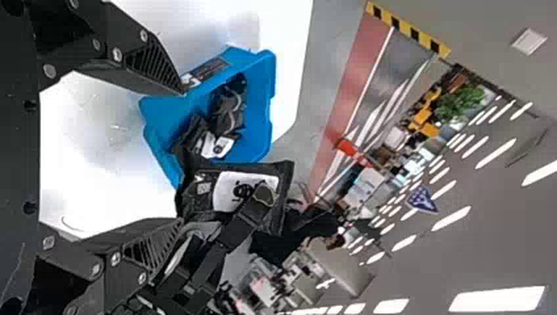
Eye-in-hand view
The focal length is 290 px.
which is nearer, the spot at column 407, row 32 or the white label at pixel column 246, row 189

The white label at pixel column 246, row 189 is closer to the camera.

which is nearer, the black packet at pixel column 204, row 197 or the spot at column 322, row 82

The black packet at pixel column 204, row 197 is closer to the camera.

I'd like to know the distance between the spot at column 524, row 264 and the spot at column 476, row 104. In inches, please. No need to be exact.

313 in

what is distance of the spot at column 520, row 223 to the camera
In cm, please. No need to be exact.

Estimated at 369 cm.

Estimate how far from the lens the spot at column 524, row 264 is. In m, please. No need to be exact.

I'd say 3.16 m.

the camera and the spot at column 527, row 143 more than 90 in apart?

yes

